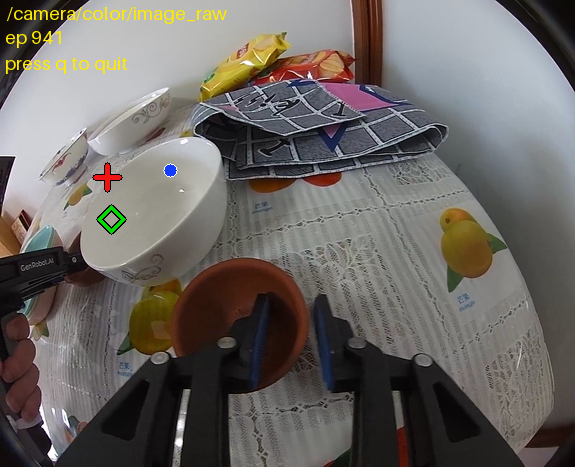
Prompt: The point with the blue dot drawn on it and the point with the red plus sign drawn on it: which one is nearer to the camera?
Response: the point with the blue dot drawn on it

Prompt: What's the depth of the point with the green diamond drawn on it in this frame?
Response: about 13.8 centimeters

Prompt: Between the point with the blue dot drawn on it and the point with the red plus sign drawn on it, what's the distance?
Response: about 23.6 centimeters

